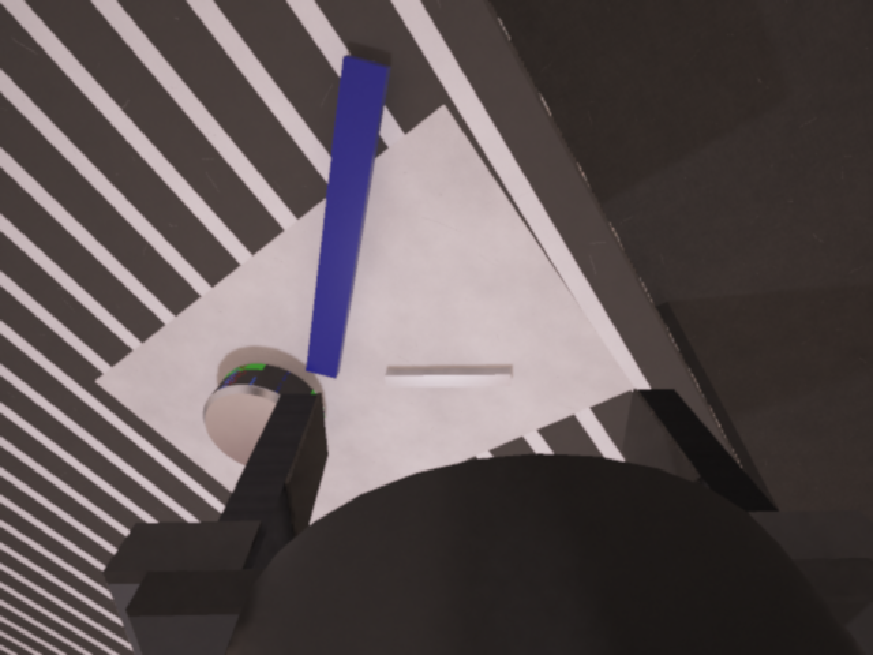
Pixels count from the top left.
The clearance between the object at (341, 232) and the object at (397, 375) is 1.3 inches.
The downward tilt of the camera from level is 57°.
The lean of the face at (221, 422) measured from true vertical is 90°.
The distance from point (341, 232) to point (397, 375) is 4.4 inches.
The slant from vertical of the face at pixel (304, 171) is 90°.
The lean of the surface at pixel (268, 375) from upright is 0°.
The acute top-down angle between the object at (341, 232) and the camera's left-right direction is 76°.
